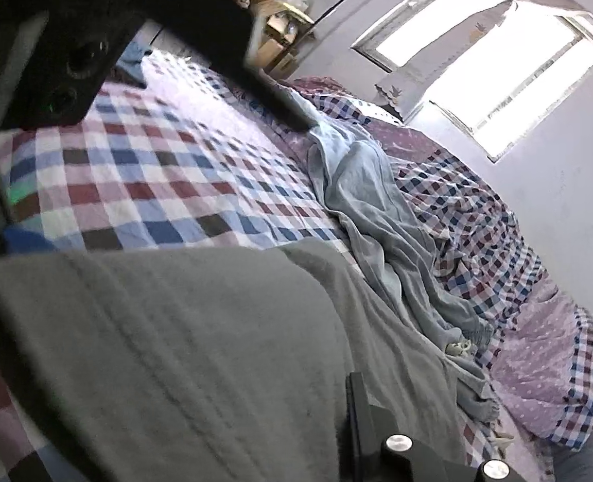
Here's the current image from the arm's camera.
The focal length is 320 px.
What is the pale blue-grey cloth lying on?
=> It is lying on the checkered bedding.
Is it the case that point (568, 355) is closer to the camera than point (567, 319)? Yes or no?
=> Yes
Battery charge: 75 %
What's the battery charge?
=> 75 %
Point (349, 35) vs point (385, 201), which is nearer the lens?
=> Point (385, 201)
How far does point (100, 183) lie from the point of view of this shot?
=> 20.8 cm
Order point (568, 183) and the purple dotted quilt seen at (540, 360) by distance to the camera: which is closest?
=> The purple dotted quilt seen at (540, 360)
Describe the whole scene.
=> A tilted view shows a bed with checkered bedding in red, blue and white, along with purplish dotted fabric. Grey and pale blue-grey cloths lie on the bed, and dark gripper parts show at the edges of the view. Bright windows are set in a pale wall behind.
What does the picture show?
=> It shows rumpled cloths on a bed with checkered bedding, seen from a gripper's camera near bright windows.
